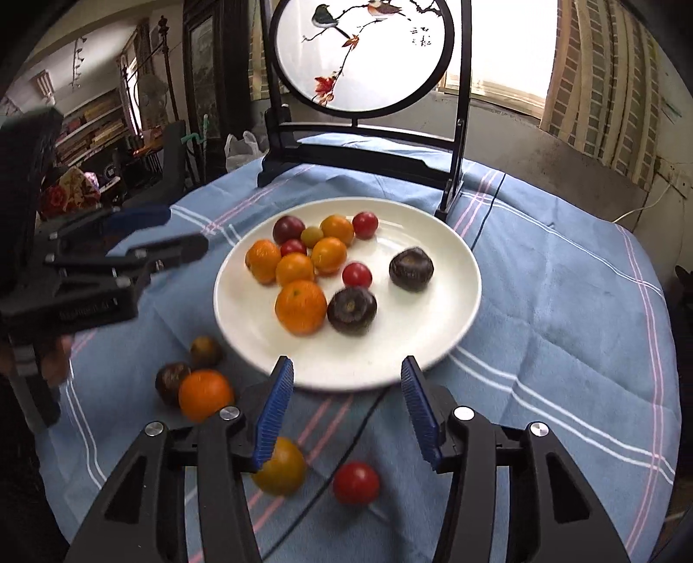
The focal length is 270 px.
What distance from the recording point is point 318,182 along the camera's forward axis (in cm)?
44.1

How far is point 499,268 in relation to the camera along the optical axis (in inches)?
11.19

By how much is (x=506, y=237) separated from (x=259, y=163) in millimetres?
522

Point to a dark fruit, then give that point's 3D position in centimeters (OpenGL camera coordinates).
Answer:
(171, 381), at (-14.9, -7.3, -18.0)

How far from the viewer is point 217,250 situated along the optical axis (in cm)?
32.3

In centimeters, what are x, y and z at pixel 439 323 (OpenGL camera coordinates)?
(7.8, -2.4, -21.8)

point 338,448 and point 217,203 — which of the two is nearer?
point 338,448

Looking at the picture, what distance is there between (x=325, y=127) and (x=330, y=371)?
395 mm

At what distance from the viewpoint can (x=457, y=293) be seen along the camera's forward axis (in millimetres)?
232

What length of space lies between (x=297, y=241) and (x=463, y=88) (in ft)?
0.961

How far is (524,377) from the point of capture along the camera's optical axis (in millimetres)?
189

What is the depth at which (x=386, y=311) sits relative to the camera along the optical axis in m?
0.240

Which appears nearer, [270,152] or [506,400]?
[506,400]

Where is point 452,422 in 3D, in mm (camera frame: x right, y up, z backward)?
(32, -40, -72)

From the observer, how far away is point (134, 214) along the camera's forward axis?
0.147 m

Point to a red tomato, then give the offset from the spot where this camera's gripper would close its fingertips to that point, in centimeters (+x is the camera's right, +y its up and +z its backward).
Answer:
[355,482], offset (0.3, -7.5, -0.2)

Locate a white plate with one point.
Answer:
[416,347]

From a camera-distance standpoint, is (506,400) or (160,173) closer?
(506,400)

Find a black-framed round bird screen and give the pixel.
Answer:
(364, 56)

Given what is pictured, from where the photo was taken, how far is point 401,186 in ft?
1.412

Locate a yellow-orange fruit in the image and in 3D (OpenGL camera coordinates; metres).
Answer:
[282,468], at (-0.040, -0.104, -0.132)

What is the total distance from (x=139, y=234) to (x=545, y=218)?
0.736 metres

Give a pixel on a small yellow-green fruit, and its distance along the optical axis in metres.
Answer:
[206, 351], 0.204 metres
